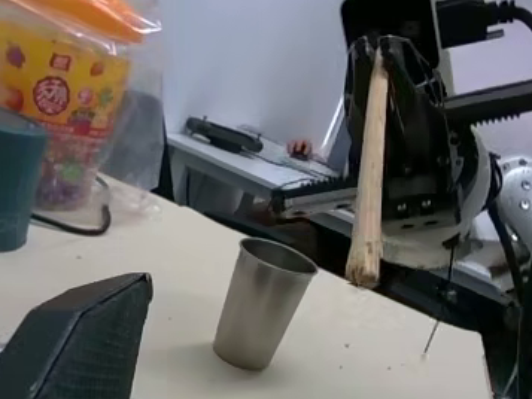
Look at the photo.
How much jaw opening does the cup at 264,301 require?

5.1 centimeters

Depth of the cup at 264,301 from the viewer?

42.5 centimeters

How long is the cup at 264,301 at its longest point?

10.3 centimeters

